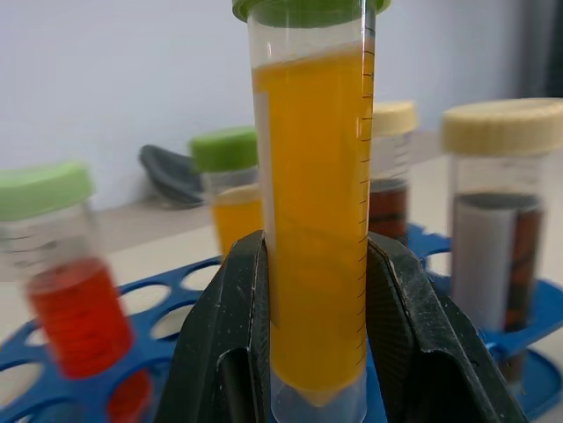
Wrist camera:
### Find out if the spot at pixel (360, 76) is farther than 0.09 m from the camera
no

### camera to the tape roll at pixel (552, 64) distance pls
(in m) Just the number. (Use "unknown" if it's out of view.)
unknown

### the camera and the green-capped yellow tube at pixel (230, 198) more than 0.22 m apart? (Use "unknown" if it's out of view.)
no

